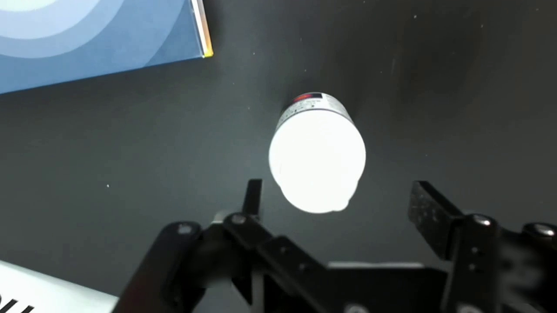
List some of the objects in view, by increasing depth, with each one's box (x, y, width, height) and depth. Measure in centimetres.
- white bottle: [269, 93, 97, 120], 16.4 cm
- blue box: [0, 0, 213, 93], 19.7 cm

